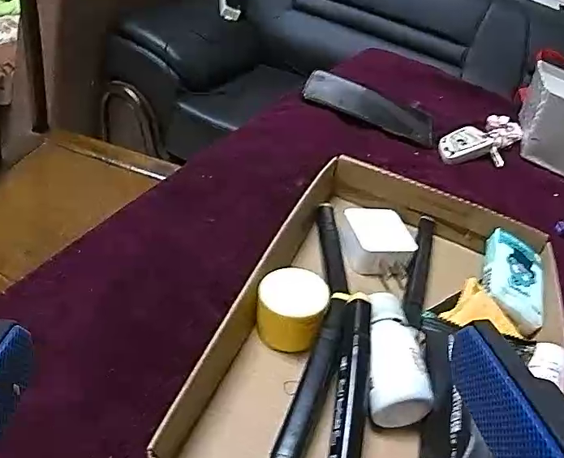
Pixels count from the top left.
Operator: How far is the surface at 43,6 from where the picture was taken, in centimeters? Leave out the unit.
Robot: 106.3
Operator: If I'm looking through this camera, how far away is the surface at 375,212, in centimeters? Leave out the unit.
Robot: 36.6
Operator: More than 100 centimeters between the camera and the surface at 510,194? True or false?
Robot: false
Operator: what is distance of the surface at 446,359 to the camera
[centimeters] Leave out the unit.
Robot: 25.4
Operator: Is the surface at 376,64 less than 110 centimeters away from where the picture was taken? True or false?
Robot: true
